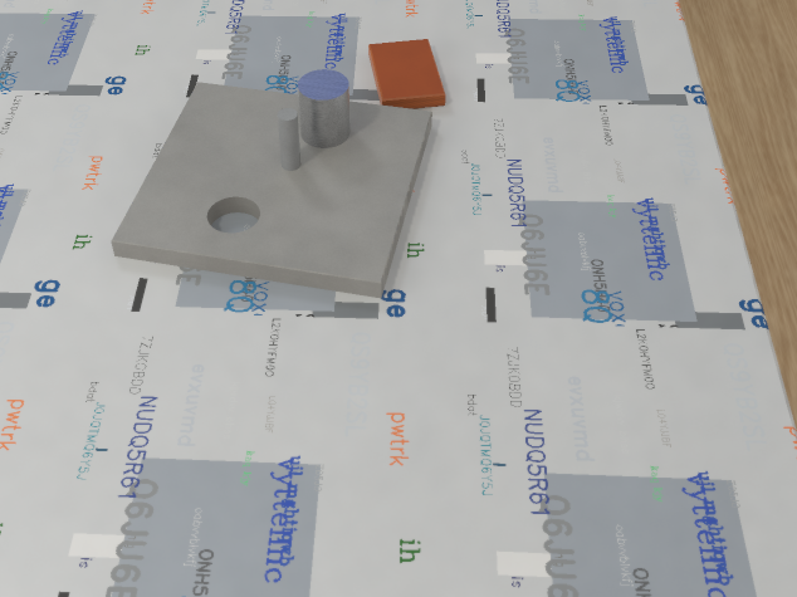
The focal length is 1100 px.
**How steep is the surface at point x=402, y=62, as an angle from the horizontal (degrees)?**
0 degrees

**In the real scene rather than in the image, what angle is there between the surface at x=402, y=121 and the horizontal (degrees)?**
0 degrees

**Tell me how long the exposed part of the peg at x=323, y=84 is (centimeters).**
2.9 cm

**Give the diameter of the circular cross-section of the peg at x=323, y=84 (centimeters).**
2.4 cm

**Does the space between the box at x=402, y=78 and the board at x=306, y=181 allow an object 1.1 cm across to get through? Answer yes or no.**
no

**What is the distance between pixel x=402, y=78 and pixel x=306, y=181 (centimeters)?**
9.6 cm

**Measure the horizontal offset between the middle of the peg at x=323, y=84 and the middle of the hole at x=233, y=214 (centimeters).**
7.2 cm

